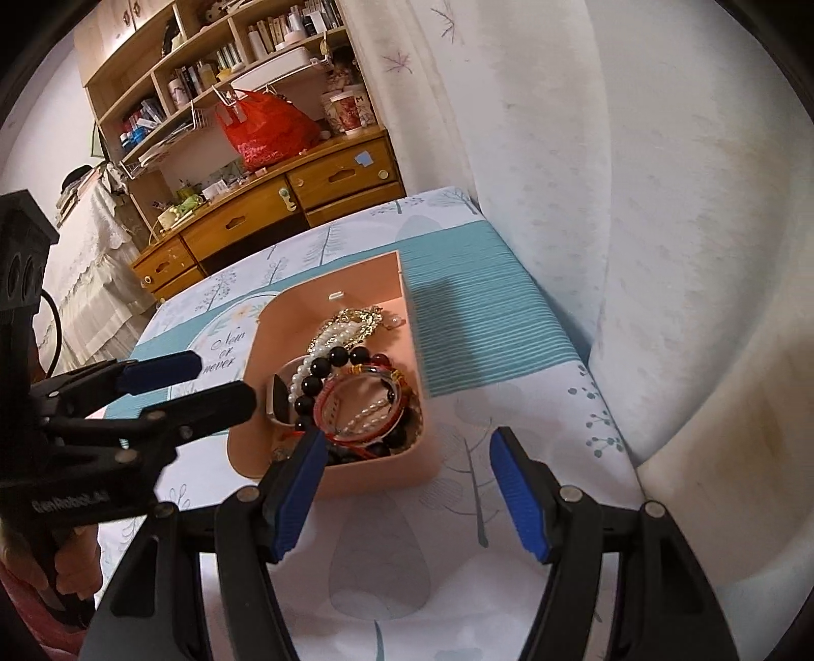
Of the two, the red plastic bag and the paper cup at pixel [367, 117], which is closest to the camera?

the red plastic bag

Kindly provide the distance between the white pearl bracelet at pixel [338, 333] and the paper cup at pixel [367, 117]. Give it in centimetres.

approx. 112.2 cm

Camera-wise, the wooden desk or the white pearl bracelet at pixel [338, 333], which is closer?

the white pearl bracelet

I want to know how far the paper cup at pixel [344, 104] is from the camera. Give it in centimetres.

approx. 82.9 cm

